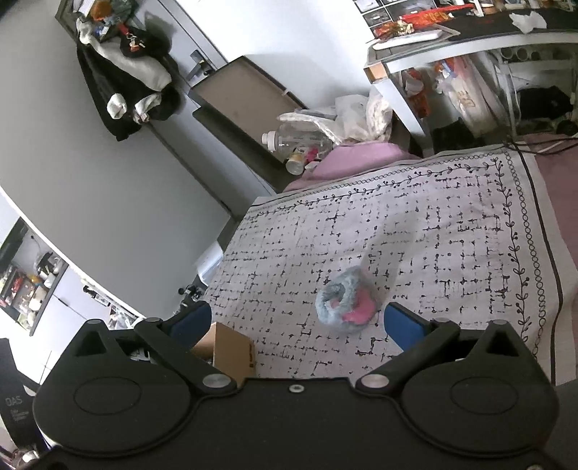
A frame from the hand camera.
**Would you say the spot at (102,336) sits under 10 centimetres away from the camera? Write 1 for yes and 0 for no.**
1

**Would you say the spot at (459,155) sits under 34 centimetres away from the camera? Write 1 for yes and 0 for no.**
0

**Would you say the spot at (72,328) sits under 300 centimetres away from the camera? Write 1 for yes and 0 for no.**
1

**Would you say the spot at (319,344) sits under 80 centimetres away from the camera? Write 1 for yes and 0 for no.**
1

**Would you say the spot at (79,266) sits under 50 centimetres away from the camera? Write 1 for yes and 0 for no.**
0

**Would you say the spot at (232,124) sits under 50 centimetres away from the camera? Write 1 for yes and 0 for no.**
0

